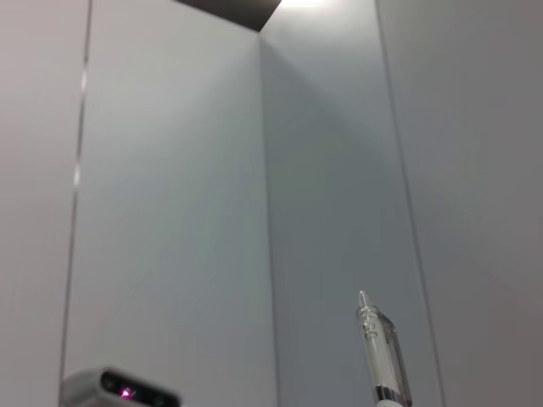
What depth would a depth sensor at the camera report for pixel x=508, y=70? Approximately 572 mm.
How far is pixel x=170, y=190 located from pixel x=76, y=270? Approximately 217 mm.
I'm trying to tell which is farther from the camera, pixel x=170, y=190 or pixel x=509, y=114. Pixel x=170, y=190.
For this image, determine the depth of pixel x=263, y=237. Approximately 1016 mm.
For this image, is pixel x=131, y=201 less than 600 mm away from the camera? Nope.
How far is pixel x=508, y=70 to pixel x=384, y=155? Approximately 212 mm.
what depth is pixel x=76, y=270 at Approximately 809 mm.
